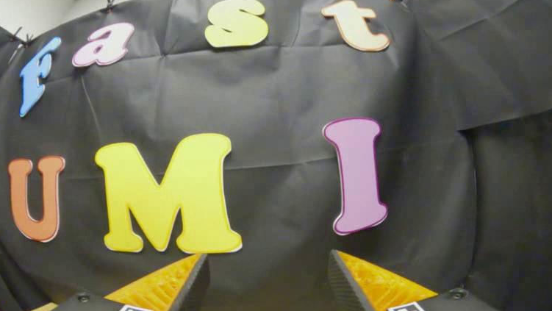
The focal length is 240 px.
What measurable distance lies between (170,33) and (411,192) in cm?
88.7

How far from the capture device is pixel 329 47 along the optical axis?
657 millimetres

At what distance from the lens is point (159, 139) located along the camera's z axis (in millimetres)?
505

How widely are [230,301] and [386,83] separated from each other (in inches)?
30.60

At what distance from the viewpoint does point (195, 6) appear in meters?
0.63

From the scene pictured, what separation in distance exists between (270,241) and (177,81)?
1.673ft

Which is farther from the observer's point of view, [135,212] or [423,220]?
[423,220]

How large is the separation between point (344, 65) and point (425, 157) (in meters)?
0.38

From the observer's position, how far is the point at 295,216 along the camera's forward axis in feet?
1.63

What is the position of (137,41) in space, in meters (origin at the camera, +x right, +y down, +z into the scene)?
(-0.434, -0.417, 0.574)

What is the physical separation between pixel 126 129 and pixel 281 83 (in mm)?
424

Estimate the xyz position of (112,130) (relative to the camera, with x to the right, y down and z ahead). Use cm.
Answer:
(-41.3, -7.4, 49.0)

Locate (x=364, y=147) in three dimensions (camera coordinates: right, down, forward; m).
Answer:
(0.217, -0.023, 0.552)

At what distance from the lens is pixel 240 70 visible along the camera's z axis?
0.60 m

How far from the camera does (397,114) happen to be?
59.3 centimetres

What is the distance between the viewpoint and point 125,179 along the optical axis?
46.7 cm

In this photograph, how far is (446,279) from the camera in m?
0.50

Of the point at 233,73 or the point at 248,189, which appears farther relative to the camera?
the point at 233,73

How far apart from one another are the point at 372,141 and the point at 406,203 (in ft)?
0.69

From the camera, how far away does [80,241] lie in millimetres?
418

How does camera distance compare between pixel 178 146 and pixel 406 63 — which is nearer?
pixel 178 146
